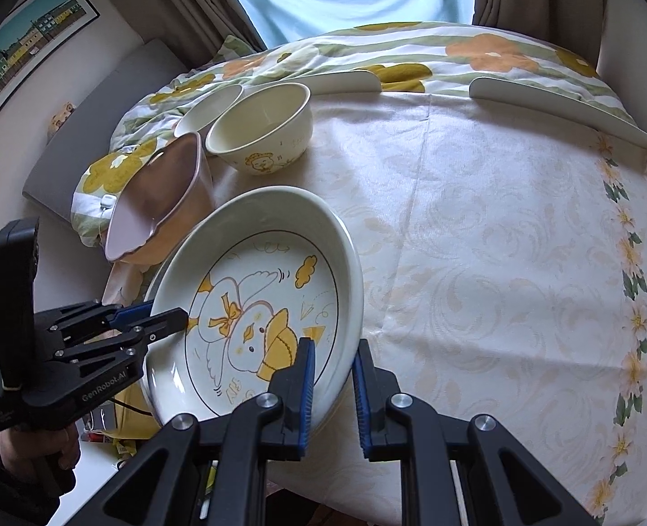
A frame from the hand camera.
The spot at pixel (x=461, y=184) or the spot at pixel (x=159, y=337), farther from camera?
the spot at pixel (x=461, y=184)
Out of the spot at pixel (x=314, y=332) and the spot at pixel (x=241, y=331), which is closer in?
the spot at pixel (x=314, y=332)
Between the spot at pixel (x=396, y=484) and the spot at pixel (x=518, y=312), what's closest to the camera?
the spot at pixel (x=396, y=484)
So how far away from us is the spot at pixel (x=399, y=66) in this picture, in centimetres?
60.5 centimetres
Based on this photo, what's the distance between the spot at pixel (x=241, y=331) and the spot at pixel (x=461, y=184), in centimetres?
20.0 centimetres
